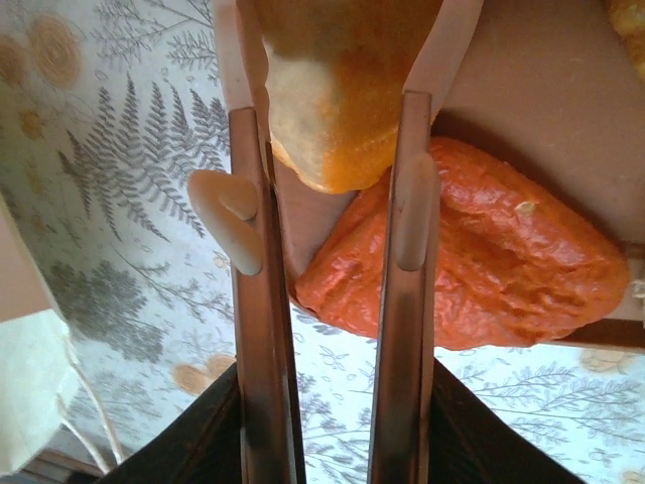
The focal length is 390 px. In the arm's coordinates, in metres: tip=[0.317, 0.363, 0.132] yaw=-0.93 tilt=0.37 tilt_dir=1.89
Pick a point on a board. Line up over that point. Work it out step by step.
Board: at (534, 91)
Going straight down, the gripper lands at: (410, 231)
Offset right in the image ≈ 0.047 m
Offset up in the image ≈ 0.065 m
Image right, in the arm's axes = (cos(yaw), sin(yaw)) = (cos(-0.93), sin(-0.93)) = (0.598, -0.802)
Image up, in the arm's axes = (-sin(yaw), cos(yaw)) = (0.802, 0.598)
Move = offset right × image right + offset up × image up = 0.047 × (0.598, -0.802) + 0.065 × (0.802, 0.598) = (0.080, 0.001) m
Goal = tip + move = (0.317, 0.363) + (0.080, 0.001) = (0.397, 0.364) m
Distance to move = √(0.080² + 0.001²) = 0.080 m
Lined up before moving (within 0.02 m)? 0.080 ≥ 0.02, so no
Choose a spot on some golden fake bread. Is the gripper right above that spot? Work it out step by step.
Golden fake bread: at (338, 151)
Going straight down, the gripper lands at: (410, 231)
Offset right in the image ≈ -0.020 m
Offset up in the image ≈ 0.046 m
Image right, in the arm's axes = (cos(yaw), sin(yaw)) = (cos(-0.93), sin(-0.93)) = (0.598, -0.802)
Image up, in the arm's axes = (-sin(yaw), cos(yaw)) = (0.802, 0.598)
Move = offset right × image right + offset up × image up = -0.020 × (0.598, -0.802) + 0.046 × (0.802, 0.598) = (0.025, 0.044) m
Goal = tip + move = (0.317, 0.363) + (0.025, 0.044) = (0.342, 0.407) m
Distance to move = √(0.025² + 0.044²) = 0.051 m
Lined up (within 0.02 m)? 0.051 ≥ 0.02, so no
